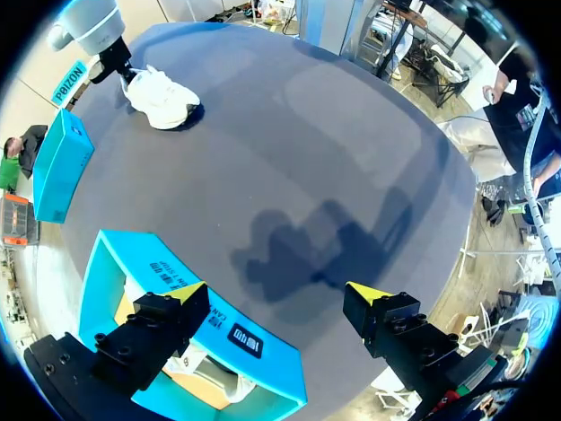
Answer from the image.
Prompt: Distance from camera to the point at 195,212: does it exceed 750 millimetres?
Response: No.

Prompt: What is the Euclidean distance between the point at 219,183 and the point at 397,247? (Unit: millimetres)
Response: 359 millimetres.

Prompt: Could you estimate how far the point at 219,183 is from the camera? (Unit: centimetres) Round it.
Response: 33 centimetres.

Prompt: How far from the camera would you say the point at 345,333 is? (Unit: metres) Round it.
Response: 0.29 metres.

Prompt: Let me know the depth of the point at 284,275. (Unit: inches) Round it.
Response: 12 inches.

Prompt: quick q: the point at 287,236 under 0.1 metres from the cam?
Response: No.

